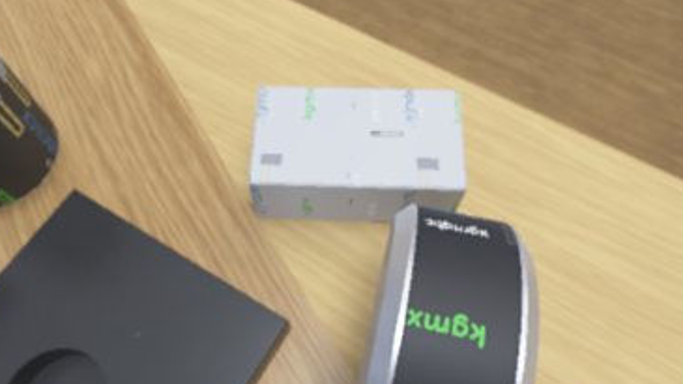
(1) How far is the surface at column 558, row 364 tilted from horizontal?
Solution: About 0°.
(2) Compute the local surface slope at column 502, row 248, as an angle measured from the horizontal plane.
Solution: About 33°.
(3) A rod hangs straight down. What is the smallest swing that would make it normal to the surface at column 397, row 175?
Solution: About 1°.
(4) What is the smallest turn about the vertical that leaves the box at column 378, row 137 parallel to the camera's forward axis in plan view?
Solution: About 88°.
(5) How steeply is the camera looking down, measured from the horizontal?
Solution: About 63°.
